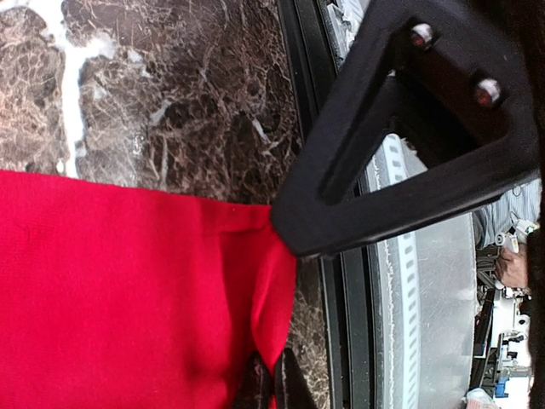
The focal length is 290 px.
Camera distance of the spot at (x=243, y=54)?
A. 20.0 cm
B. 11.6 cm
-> B. 11.6 cm
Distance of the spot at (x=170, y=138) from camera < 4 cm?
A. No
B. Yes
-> A. No
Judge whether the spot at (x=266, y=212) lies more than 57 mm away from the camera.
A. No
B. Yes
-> B. Yes
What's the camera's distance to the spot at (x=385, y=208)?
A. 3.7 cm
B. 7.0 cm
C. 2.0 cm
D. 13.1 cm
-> B. 7.0 cm
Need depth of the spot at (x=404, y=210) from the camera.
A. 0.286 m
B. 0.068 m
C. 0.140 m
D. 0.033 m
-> B. 0.068 m
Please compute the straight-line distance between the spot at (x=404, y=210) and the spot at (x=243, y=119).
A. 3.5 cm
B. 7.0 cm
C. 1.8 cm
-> B. 7.0 cm
